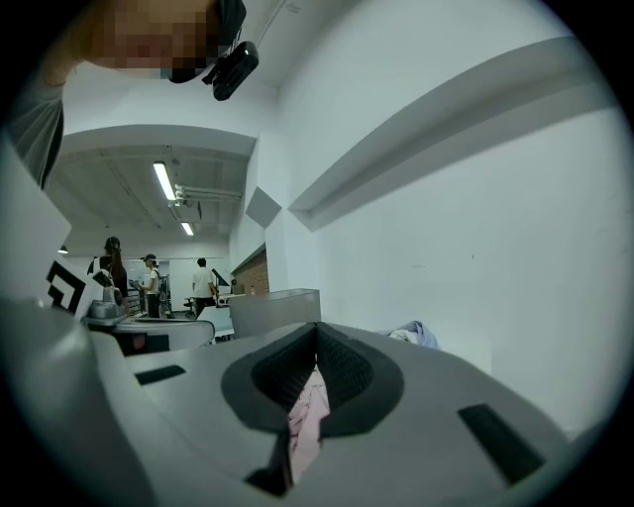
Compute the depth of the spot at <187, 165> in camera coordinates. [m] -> 1.984 m
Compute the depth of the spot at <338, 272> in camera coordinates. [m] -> 0.756 m
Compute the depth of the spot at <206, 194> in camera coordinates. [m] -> 2.435 m
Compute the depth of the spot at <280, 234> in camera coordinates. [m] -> 0.878 m
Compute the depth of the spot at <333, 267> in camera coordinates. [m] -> 0.787 m
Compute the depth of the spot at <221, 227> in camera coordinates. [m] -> 4.707 m
